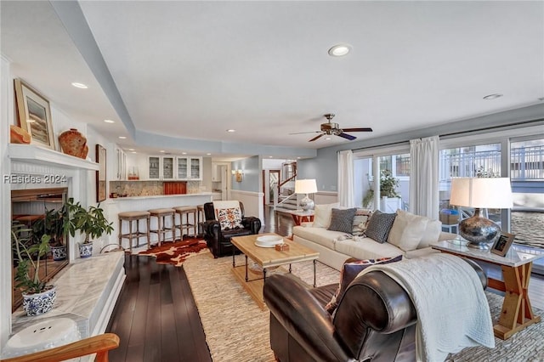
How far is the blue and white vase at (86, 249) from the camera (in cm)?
303.9
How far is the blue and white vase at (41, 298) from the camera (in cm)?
183.5
